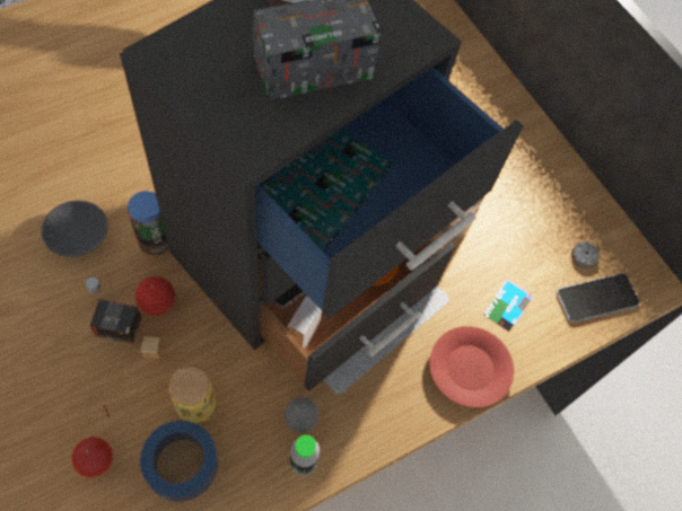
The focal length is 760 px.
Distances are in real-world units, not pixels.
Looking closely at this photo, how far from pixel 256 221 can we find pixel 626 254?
0.801m

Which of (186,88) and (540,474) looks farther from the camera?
(540,474)

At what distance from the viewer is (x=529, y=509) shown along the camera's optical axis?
1.956 meters

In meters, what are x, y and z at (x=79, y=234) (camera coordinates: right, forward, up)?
(-0.465, 1.347, 0.038)

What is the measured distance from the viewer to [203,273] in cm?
123.3

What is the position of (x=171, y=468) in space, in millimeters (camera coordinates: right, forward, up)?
(-264, 1179, -332)

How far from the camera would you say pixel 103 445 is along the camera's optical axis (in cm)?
114.1

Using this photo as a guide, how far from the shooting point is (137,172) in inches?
55.92

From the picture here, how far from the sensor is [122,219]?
4.501 feet

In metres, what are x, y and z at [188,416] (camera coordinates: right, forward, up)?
(-0.236, 1.168, -0.249)

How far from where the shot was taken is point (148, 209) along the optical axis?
1.238 metres

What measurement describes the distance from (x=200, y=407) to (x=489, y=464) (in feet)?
3.604

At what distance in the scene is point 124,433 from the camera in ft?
3.929

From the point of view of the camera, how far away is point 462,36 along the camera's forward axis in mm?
1641

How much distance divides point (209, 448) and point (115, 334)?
251 millimetres

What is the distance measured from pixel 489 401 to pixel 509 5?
31.10 inches

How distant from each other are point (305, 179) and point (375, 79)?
0.177 meters

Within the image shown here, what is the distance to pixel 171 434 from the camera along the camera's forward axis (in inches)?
45.62

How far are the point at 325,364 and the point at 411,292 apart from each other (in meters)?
0.184
